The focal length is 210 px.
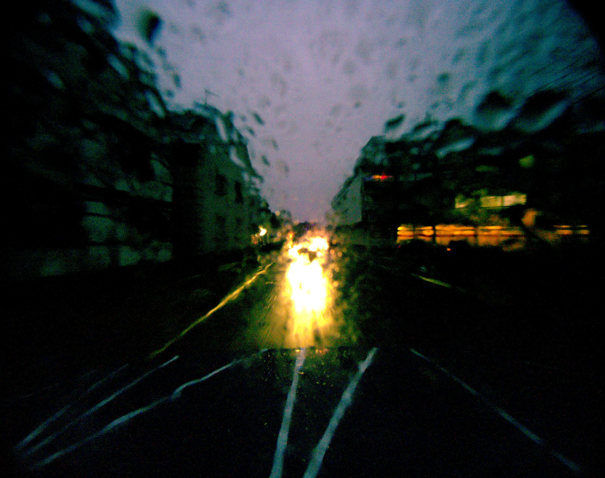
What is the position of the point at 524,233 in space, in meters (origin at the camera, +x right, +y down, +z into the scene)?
(21.78, -0.78, 20.96)

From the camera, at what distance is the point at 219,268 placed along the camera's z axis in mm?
11045

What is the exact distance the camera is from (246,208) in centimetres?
1653

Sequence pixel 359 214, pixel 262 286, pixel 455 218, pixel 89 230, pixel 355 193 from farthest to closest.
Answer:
pixel 355 193
pixel 359 214
pixel 455 218
pixel 262 286
pixel 89 230

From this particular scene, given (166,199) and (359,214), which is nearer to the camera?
(166,199)

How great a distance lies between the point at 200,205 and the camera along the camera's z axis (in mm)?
10351

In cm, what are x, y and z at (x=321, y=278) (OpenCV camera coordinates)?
(80, 162, 926)

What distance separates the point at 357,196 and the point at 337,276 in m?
19.2

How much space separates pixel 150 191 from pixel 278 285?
5.79 m

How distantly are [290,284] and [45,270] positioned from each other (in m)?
6.41

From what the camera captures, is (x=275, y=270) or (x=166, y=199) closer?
(x=166, y=199)

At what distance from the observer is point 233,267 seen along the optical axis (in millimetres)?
12354

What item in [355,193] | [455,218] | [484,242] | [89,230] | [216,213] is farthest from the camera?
[355,193]

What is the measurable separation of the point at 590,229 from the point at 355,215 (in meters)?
20.6

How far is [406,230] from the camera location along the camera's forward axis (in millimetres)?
24559

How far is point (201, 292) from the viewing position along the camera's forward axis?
22.8ft

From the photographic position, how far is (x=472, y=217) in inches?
828

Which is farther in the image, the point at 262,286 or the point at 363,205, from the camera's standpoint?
the point at 363,205

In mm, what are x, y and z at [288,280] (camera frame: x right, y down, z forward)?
(-655, 1655, 8914)

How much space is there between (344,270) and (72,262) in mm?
10229

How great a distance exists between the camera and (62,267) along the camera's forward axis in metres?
5.14

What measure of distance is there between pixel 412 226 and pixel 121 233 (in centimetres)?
2536

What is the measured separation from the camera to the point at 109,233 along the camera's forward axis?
630 cm
